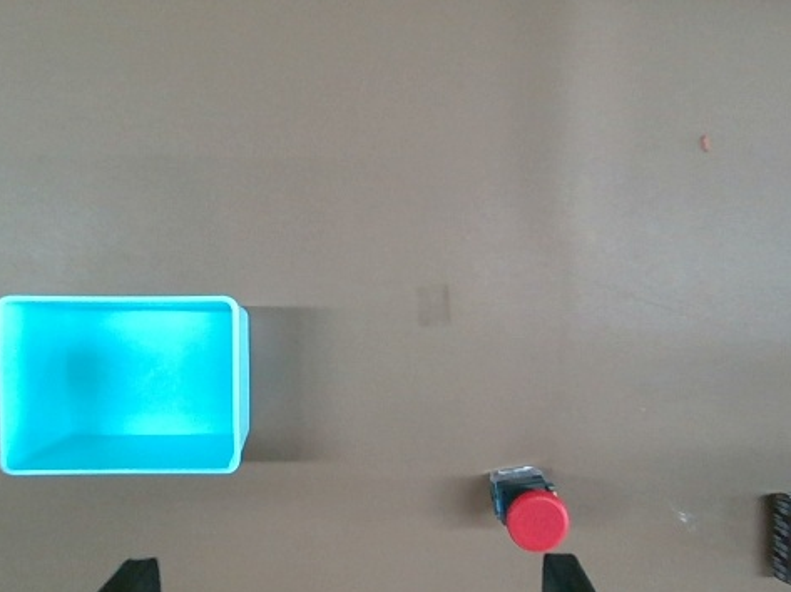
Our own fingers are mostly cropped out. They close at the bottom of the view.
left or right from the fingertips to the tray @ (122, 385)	left
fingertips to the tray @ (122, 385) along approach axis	29.3cm
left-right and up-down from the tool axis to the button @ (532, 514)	right: 9.4cm / down: 7.5cm
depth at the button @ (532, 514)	40.1cm
